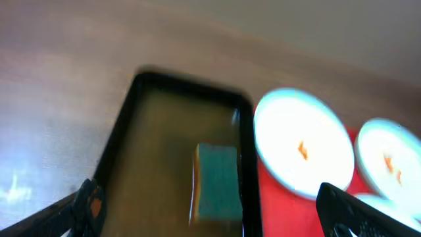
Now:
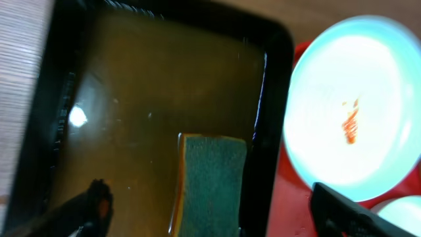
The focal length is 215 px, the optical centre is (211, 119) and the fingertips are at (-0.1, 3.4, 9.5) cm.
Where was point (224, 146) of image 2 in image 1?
[223, 149]
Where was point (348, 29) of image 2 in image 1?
[276, 96]
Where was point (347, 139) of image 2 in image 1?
[303, 156]
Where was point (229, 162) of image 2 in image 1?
[227, 158]
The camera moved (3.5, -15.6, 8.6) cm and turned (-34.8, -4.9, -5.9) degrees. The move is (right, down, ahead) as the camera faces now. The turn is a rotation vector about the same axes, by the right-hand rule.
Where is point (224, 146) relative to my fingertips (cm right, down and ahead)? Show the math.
Match in image 1: (223, 149)
Lens distortion: small
Without the rotation = (223, 149) rotated by (34.8, 4.9, 5.9) degrees = (248, 12)
Parallax in y = 12 - 146 = -134 px
Pixels from centre = 12 - 119 = -107 px
Depth = (focal length × move down - pixels from centre × move ahead) / parallax = (215 × (-15.6) - (-107) × 8.6) / (-134) = (-3354 - (-920.2)) / (-134) = -2433.8 / (-134) = 18.2 cm
Right of the camera = (x - centre x) × depth / focal length = (224 - 211) × 18.2 / 215 = 1.1 cm
Down from the camera = (y - centre y) × depth / focal length = (146 - 119) × 18.2 / 215 = 2.3 cm
From the fingertips = (right, down, depth) - fingertips = (1.1, 2.3, 18.2) - (-0.1, 3.4, 9.5) = (1.2, -1.1, 8.7) cm
If I closed now, would that point be between the fingertips? no
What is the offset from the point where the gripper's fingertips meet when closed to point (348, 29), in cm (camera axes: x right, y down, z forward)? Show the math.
Match in image 1: (276, 96)
Lens distortion: small
Without the rotation = (276, 96) rotated by (34.8, 4.9, 5.9) degrees = (332, -59)
Parallax in y = -59 - 29 = -88 px
Pixels from centre = -59 - 119 = -178 px
Depth = (focal length × move down - pixels from centre × move ahead) / parallax = (215 × (-15.6) - (-178) × 8.6) / (-88) = (-3354 - (-1530.8)) / (-88) = -1823.2 / (-88) = 20.7 cm
Right of the camera ≈ 13.4 cm
Down from the camera ≈ -8.8 cm
From the fingertips = (right, down, depth) - fingertips = (13.4, -8.8, 20.7) - (-0.1, 3.4, 9.5) = (13.5, -12.2, 11.2) cm
If I closed now, would that point be between the fingertips? no
